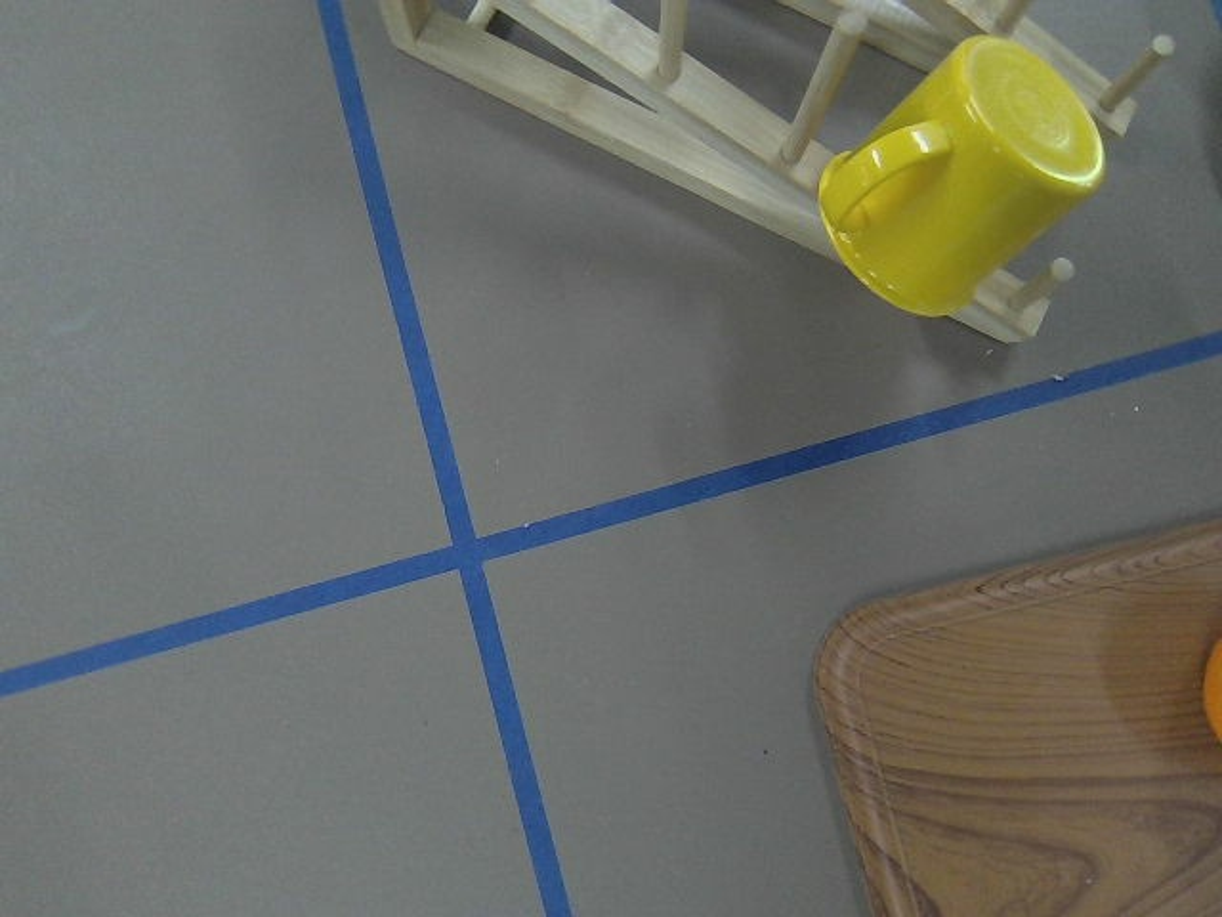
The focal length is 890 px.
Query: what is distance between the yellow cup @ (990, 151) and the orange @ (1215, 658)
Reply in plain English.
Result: Best guess: 0.220m.
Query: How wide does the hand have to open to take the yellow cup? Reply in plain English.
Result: Probably around 0.064m.
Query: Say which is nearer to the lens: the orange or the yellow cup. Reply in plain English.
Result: The nearer one is the yellow cup.
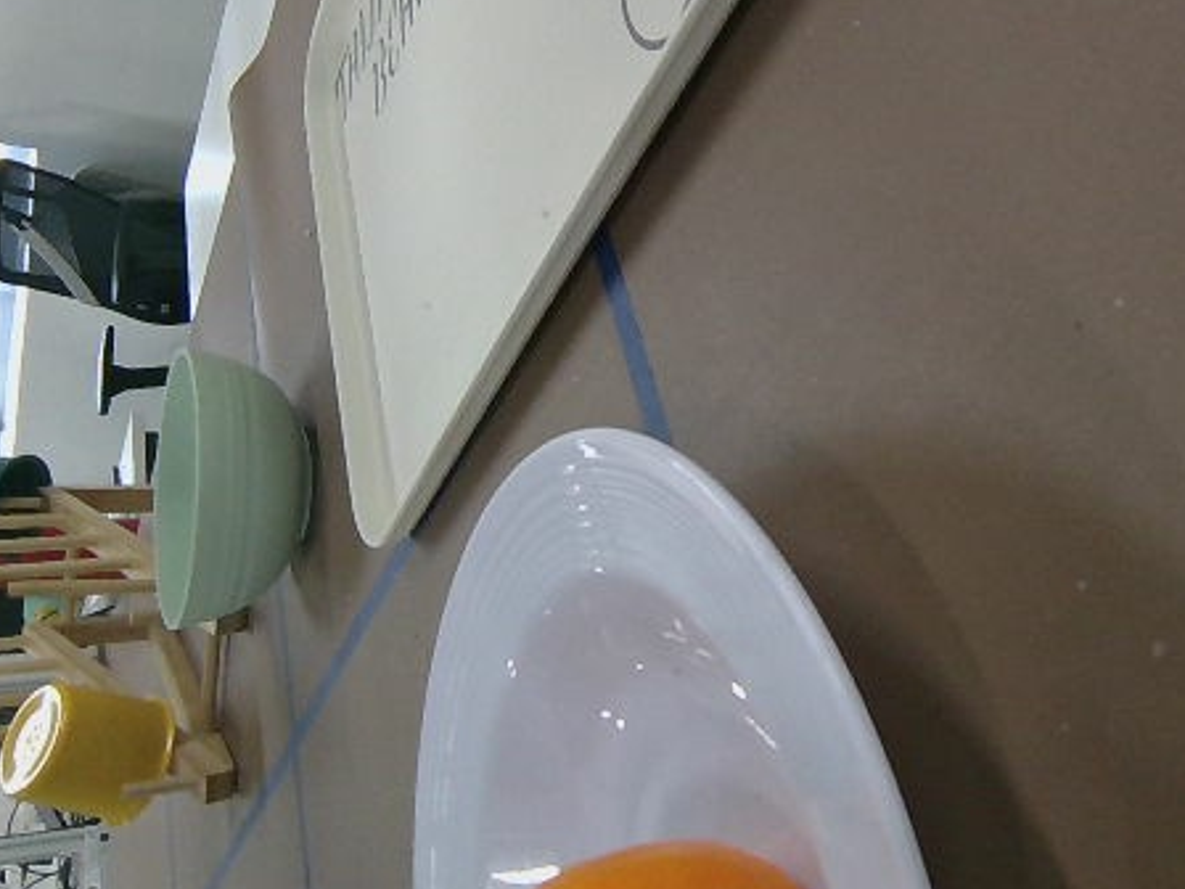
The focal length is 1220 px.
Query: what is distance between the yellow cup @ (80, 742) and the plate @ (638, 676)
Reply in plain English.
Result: Best guess: 0.567m.
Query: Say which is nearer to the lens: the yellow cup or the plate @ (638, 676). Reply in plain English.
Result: The nearer one is the plate.
